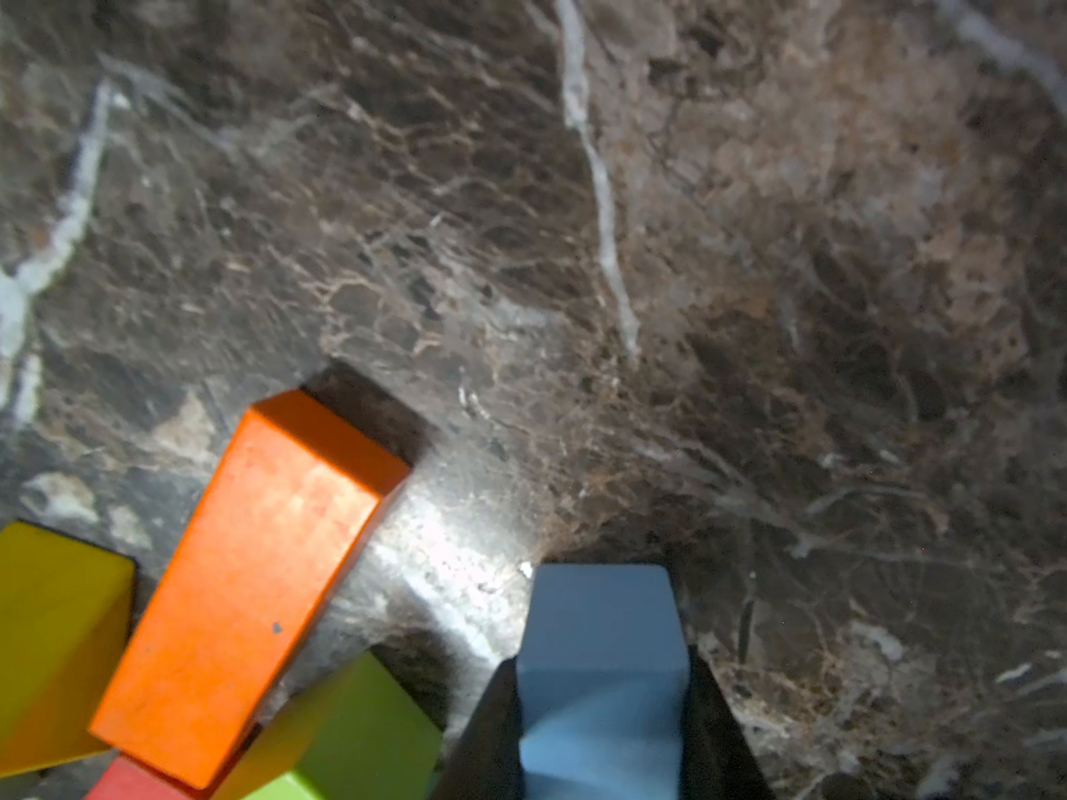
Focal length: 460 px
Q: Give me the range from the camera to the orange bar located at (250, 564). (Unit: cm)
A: about 9.1 cm
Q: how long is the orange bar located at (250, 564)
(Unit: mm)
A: about 91 mm
